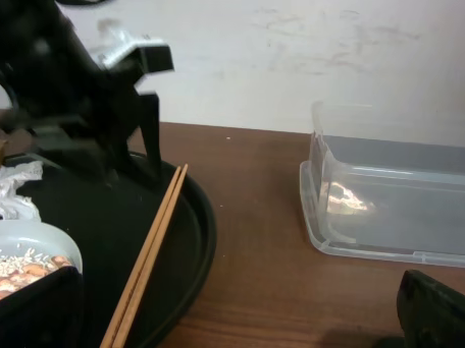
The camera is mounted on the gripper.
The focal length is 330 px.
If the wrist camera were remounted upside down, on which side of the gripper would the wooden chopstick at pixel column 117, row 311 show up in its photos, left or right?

right

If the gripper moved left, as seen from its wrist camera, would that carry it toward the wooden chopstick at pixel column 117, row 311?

yes

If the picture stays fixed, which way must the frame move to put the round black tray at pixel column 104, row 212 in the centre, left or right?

left

